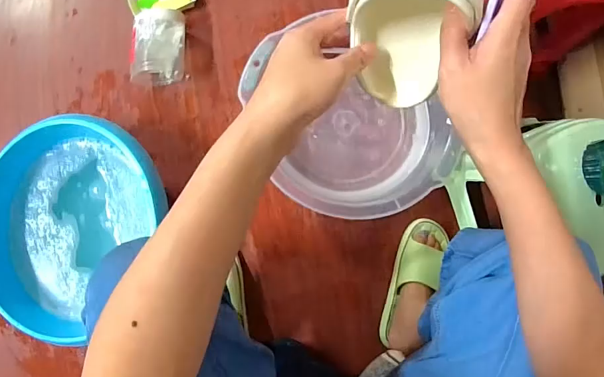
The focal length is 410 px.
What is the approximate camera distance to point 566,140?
493mm

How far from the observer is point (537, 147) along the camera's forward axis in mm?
503

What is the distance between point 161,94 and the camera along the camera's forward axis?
0.743m

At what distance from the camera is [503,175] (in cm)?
26.6

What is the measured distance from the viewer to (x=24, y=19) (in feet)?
2.384

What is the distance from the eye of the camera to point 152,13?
2.129ft

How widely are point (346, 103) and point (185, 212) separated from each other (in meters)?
0.553

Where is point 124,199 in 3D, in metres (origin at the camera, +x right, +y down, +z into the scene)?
(-0.298, 0.009, 0.645)

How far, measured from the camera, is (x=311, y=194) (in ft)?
2.102

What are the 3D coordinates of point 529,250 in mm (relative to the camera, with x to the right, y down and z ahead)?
(164, 41, 261)

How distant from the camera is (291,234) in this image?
74.1cm

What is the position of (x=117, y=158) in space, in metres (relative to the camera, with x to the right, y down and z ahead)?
(-0.314, -0.060, 0.650)

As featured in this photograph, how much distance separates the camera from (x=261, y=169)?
0.271 m

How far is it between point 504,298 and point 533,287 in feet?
0.216
